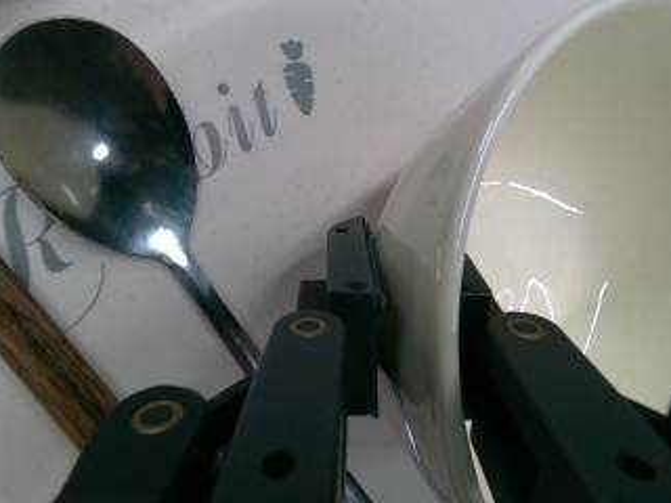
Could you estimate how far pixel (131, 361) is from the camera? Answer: It's 10.7 cm away.
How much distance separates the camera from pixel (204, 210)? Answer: Approximately 11.4 cm.
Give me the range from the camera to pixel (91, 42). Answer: The camera is 8.8 cm from pixel (91, 42).
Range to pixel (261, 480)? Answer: The camera is 4.7 cm from pixel (261, 480).
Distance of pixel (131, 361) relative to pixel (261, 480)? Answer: Around 7.3 cm, point to point.
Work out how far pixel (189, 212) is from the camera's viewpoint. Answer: 11.1 cm, roughly.
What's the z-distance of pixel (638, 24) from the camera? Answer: Depth: 7.8 cm.
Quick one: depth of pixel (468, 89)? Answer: 14.8 cm, roughly.
